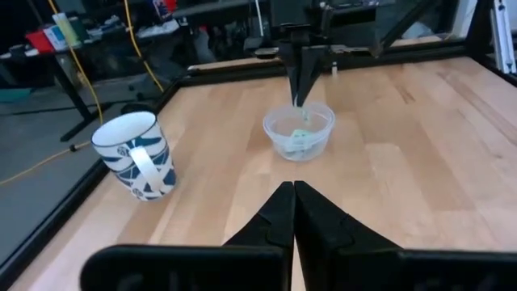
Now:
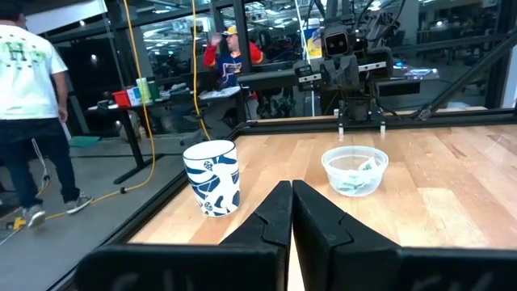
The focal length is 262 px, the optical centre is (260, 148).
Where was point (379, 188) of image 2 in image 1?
[326, 149]
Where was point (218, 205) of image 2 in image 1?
[148, 190]
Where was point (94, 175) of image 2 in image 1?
[35, 133]
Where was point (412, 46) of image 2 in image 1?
out of view
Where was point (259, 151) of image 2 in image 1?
[201, 107]
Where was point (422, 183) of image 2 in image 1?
[370, 138]
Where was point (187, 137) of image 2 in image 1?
[136, 80]
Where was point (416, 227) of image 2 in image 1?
[360, 194]
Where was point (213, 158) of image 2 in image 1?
[128, 142]
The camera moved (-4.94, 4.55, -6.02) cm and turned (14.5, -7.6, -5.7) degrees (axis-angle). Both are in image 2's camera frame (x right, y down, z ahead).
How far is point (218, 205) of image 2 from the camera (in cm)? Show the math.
In image 1: (148, 190)
Lens distortion: small
Without the rotation = (148, 190) rotated by (-14.5, 7.6, 5.7) degrees = (174, 248)
Disparity in x = 174 − 218 = -44 px
Pixels from centre = 174 − 260 = -86 px
Depth = (focal length × move right − pixels from centre × move ahead) ÷ disparity = (262 × (-4.94) − (-86) × (-6.02)) ÷ (-44) = (-1294.28 − 517.72) ÷ (-44) = -1812 ÷ (-44) = 41.2 cm
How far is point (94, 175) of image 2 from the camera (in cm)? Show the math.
In image 1: (35, 133)
Lens distortion: small
Without the rotation = (35, 133) rotated by (-14.5, 7.6, 5.7) degrees = (87, 179)
Disparity in x = 87 − 94 = -7 px, too small to triangulate
Estimated depth ≈ 313.2 cm
